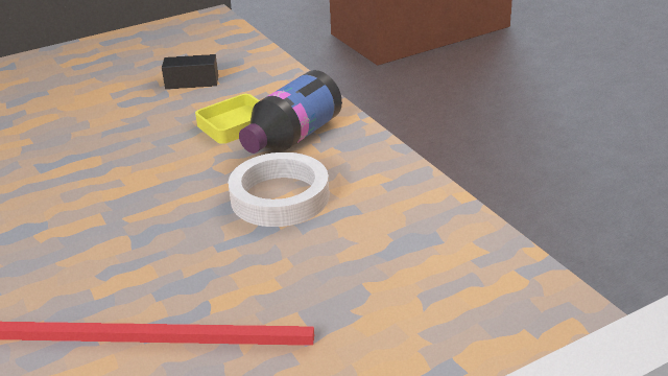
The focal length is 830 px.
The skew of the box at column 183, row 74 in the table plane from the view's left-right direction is 3°.
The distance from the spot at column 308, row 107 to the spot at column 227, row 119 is 12.7 centimetres.
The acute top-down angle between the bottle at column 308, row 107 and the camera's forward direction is 39°.
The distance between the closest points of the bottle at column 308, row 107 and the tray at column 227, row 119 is 1.0 centimetres.
